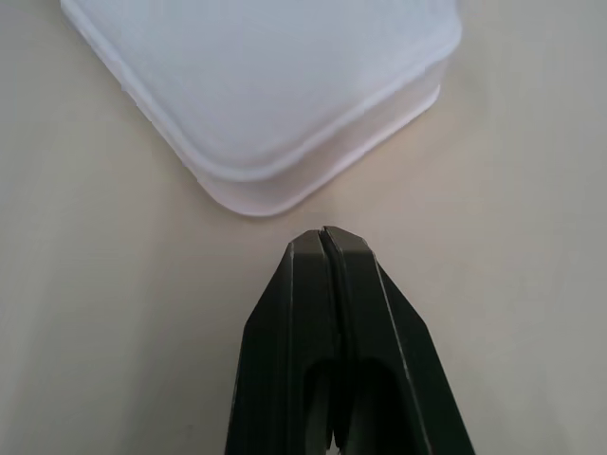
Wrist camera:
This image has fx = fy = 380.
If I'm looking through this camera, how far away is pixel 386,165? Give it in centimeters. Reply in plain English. I'd say 12.1 cm.
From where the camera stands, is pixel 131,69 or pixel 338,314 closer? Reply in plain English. Pixel 338,314 is in front.
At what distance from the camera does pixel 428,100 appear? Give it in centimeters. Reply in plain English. Pixel 428,100 sits about 12.4 cm away.
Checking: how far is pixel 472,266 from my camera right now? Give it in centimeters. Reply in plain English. Maybe 10.6 cm.
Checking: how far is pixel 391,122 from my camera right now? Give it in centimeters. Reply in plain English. Depth: 11.8 cm.
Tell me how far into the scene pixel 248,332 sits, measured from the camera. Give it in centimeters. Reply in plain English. Approximately 6.2 cm.
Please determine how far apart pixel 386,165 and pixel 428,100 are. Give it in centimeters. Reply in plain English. roughly 2.7 cm
